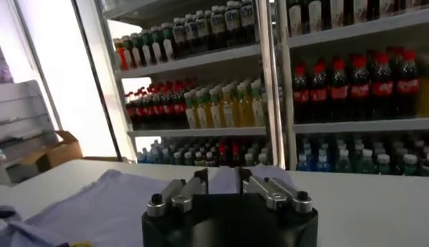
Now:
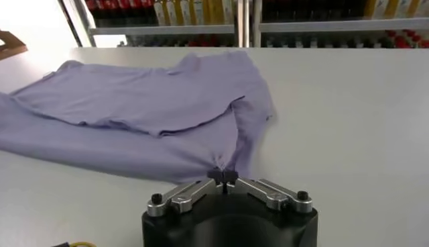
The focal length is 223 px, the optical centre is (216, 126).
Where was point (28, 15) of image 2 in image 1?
[86, 117]
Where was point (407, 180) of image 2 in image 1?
out of view
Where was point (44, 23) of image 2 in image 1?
[96, 123]
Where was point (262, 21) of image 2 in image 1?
[295, 122]
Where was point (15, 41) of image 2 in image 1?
[71, 138]
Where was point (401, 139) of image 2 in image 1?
out of view
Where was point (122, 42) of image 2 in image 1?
[156, 141]
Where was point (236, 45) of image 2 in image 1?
[269, 146]
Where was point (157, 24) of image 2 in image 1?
[189, 127]
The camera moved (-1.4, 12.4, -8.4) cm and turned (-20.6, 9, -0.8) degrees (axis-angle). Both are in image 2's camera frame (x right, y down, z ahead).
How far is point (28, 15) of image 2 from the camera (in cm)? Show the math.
Same point in image 1: (86, 117)
Lens distortion: small
Without the rotation = (86, 117) rotated by (20.6, -9, 0.8) degrees = (19, 22)
Parallax in x = 19 - 28 = -9 px, too small to triangulate
Depth by eye ≈ 217.8 cm
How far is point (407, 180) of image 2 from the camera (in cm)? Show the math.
Same point in image 1: out of view, so can't triangulate
Depth by eye ≈ 24.2 cm
